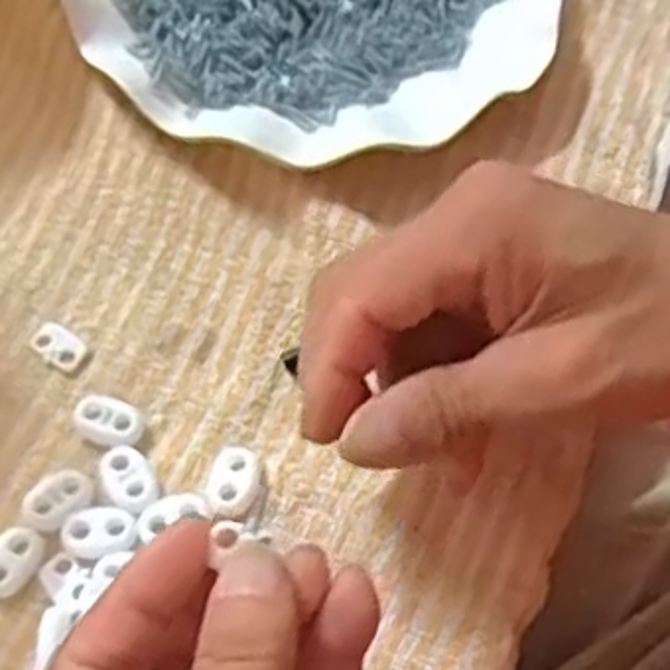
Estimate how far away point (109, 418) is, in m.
0.360
